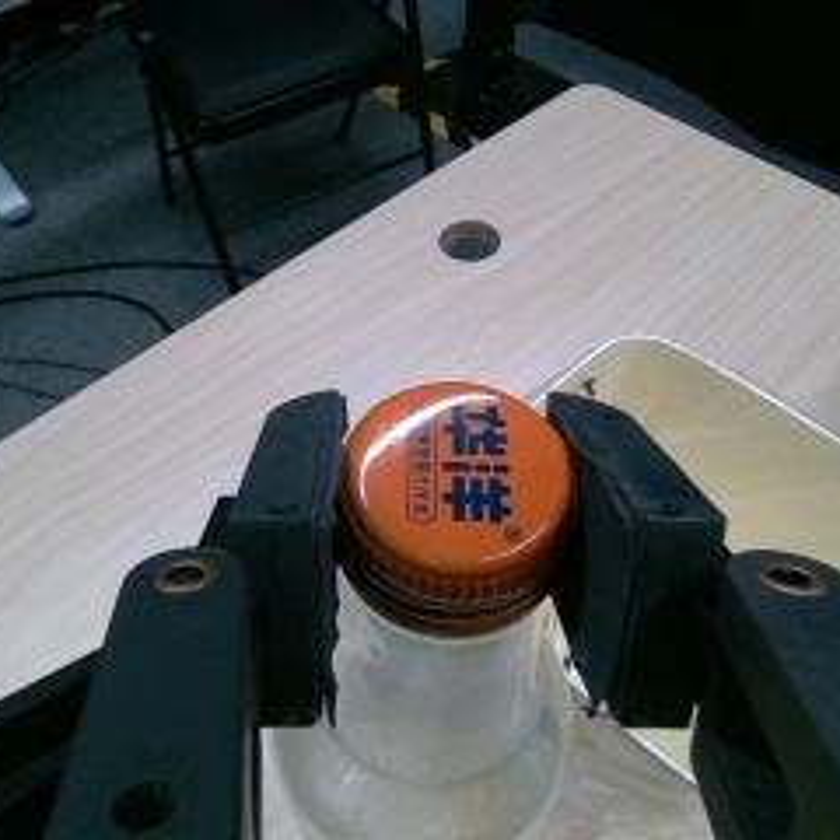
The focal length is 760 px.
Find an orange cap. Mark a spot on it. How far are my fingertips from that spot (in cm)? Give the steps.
Where the fingertips would meet: pixel (446, 470), depth ≈ 11.4 cm
Orange cap: pixel (456, 481), depth ≈ 8.9 cm
Ahead = object depth - fingertip depth = 8.9 - 11.4 = -2.5 cm
Right of the fingertips ≈ -0.1 cm
Down from the fingertips ≈ 0.0 cm
Distance = √(ahead² + right² + down²) = √((-2.5)² + (-0.1)² + 0.0²) = 2.5 cm
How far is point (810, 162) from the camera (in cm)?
146.4
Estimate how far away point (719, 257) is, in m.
0.583
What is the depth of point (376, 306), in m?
0.577
